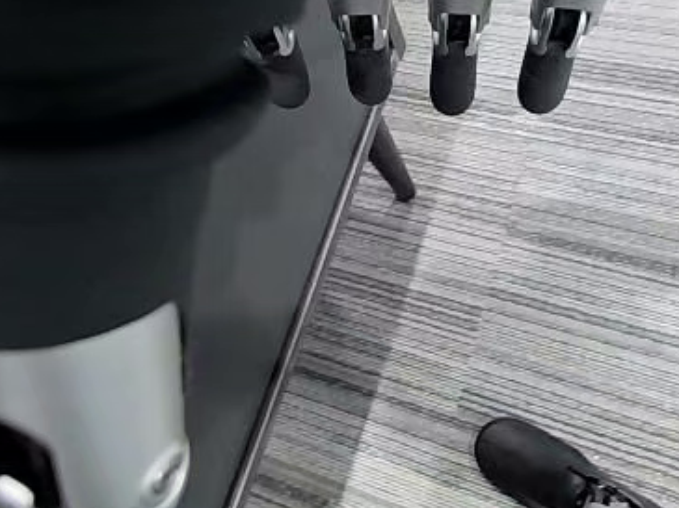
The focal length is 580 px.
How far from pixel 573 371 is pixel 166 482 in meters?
0.515

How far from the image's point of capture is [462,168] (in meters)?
0.630

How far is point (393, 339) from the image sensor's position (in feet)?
1.972

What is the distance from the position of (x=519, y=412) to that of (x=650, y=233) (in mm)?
216

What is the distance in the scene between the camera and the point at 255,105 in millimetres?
67

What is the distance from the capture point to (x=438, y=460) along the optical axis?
556mm

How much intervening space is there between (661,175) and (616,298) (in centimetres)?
13.6

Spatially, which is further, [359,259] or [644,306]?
[359,259]

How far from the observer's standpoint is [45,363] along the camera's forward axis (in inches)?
2.62

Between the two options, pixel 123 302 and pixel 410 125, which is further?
pixel 410 125

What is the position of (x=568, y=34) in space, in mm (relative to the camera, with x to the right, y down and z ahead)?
(57, -55, 140)

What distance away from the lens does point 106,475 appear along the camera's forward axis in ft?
0.262

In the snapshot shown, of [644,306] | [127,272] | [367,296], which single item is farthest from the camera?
[367,296]

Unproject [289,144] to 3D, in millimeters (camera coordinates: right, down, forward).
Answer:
(-27, -61, 327)

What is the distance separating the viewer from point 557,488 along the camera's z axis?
48.5cm

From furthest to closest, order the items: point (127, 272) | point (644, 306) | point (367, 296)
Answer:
point (367, 296) → point (644, 306) → point (127, 272)

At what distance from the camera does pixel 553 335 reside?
0.551 metres

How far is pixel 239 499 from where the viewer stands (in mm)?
370

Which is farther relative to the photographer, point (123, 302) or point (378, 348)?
point (378, 348)

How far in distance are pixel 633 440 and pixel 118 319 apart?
54.6cm

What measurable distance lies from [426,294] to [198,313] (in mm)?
350

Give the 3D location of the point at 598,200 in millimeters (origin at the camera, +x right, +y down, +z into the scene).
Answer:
(263, -55, 571)

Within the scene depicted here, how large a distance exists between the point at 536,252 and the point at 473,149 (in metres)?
0.136
